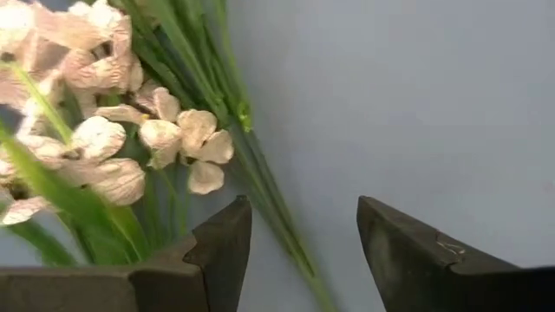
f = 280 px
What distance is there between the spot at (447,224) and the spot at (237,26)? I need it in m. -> approximately 0.132 m
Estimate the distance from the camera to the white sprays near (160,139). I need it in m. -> approximately 0.108 m
